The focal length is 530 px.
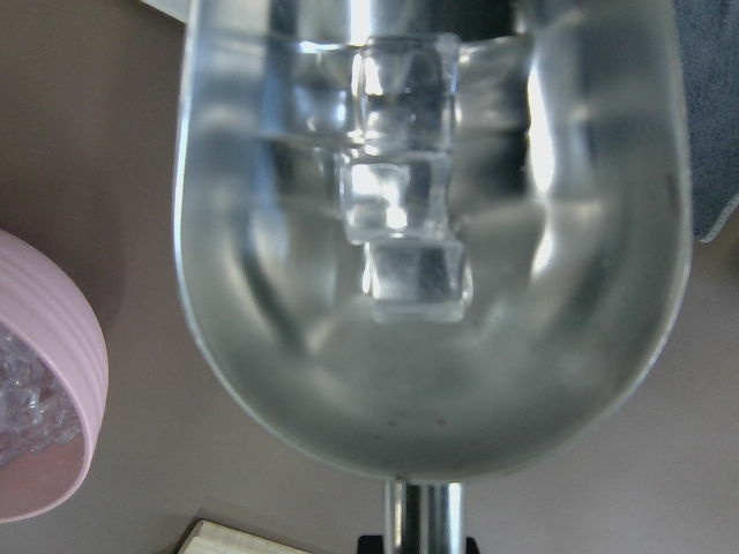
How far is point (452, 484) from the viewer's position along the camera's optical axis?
0.409 feet

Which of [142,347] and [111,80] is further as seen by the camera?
[142,347]

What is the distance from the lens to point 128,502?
46.5cm

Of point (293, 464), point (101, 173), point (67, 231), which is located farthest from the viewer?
point (293, 464)

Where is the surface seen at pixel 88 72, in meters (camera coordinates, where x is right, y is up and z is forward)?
(-0.146, 0.105, 0.275)

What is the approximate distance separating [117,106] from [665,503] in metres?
0.51

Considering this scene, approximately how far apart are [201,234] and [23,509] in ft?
0.91

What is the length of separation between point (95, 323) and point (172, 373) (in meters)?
0.09

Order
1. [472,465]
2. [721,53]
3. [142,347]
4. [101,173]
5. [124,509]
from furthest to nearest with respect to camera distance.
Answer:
[124,509]
[142,347]
[101,173]
[721,53]
[472,465]

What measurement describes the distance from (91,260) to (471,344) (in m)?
0.26

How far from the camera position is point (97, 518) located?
479 mm

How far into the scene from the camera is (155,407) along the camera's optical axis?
15.92 inches

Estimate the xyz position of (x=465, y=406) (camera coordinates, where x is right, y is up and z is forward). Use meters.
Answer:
(0.029, -0.040, 0.163)

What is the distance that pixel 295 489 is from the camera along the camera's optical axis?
0.45m

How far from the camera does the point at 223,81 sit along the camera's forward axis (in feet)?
0.67

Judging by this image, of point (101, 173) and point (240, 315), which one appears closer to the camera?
point (240, 315)

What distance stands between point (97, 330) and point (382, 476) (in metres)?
0.24

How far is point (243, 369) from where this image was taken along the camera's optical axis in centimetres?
13.0

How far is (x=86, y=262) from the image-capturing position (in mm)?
337

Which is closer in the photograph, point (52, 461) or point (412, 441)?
point (412, 441)

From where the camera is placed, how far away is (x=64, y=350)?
0.862ft

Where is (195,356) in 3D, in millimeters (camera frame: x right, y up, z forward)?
(-123, -57, 376)
